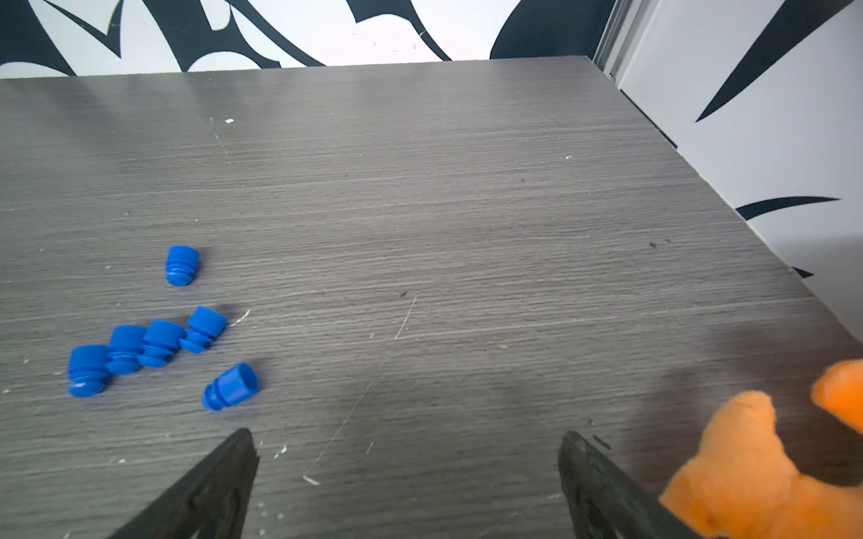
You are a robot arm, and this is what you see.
Distance and direction, both horizontal and vertical, from the gripper's aim to the orange plush toy at (747, 466), in metres?
Answer: right: 0.103 m, down: 0.005 m
